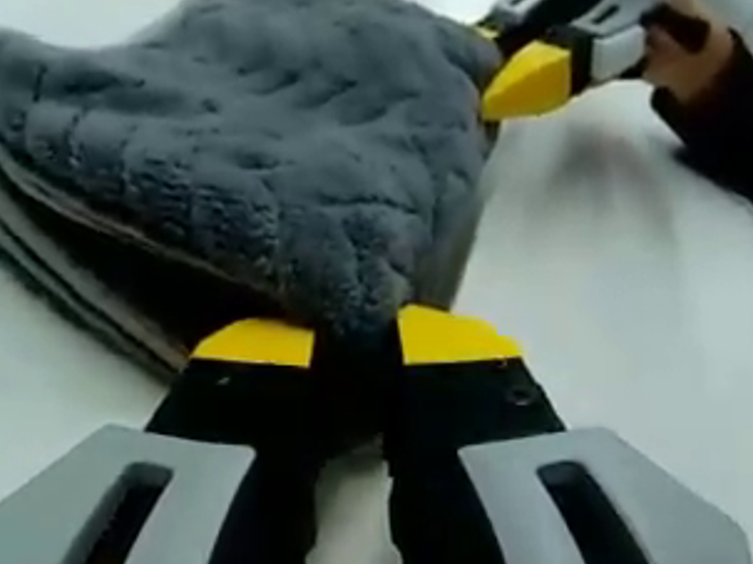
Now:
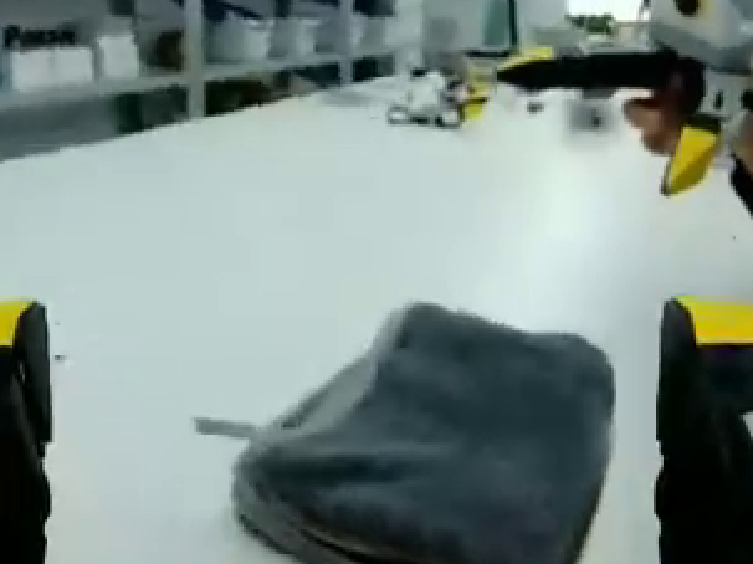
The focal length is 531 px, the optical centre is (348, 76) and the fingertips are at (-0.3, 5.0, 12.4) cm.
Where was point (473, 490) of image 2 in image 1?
[273, 144]
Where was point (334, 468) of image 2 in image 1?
[72, 81]
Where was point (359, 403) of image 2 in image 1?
[143, 43]
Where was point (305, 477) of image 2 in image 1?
[28, 88]
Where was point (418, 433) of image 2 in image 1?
[213, 78]
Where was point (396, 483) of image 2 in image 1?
[159, 118]
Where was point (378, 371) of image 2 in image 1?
[182, 16]
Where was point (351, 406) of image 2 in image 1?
[132, 44]
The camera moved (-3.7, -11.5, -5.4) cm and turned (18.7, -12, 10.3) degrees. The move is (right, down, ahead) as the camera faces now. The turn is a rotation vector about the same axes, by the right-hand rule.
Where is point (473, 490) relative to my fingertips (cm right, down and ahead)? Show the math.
Same point in image 1: (273, 144)
Lens distortion: too large to triangulate
Depth: about 16.9 cm
Right of the camera: about 5.3 cm
Down from the camera: about 17.5 cm
From the fingertips = (right, down, depth) - fingertips = (5.3, 17.5, 16.9) - (-0.3, 5.0, 12.4) = (5.6, 12.5, 4.5) cm
If I closed now, would that point be between the fingertips? no
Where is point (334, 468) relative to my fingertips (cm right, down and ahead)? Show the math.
Same point in image 1: (72, 81)
Lens distortion: too large to triangulate
Depth: about 18.8 cm
Right of the camera: about -0.6 cm
Down from the camera: about 17.4 cm
From the fingertips = (right, down, depth) - fingertips = (-0.6, 17.4, 18.8) - (-0.3, 5.0, 12.4) = (-0.3, 12.4, 6.4) cm
If I closed now, would that point be between the fingertips? no
